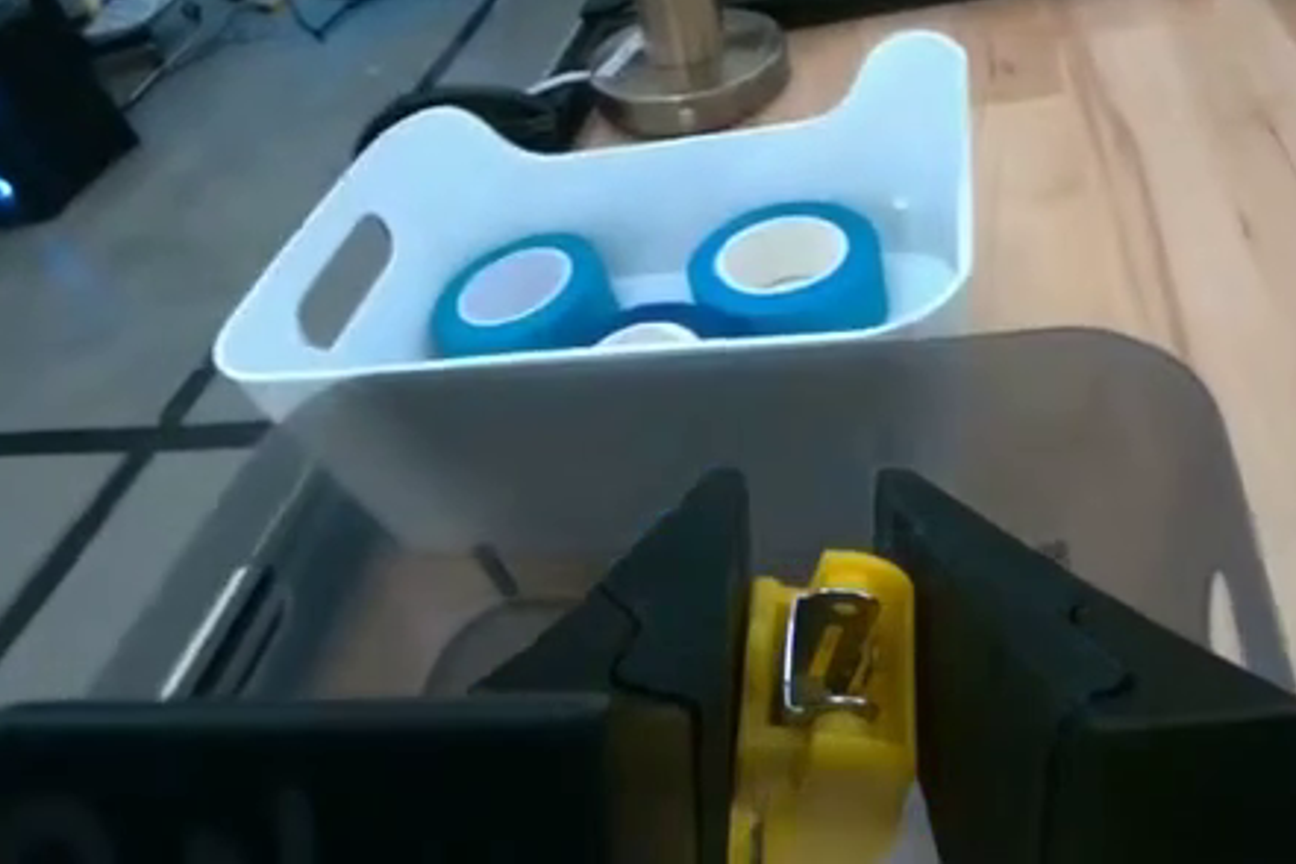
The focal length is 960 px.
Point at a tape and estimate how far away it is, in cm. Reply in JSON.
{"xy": [789, 263], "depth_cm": 30.1}
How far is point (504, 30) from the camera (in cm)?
291.7
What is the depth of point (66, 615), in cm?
148.1
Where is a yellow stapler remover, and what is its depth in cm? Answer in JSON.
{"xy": [827, 686], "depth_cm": 8.0}
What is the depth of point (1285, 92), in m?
0.352
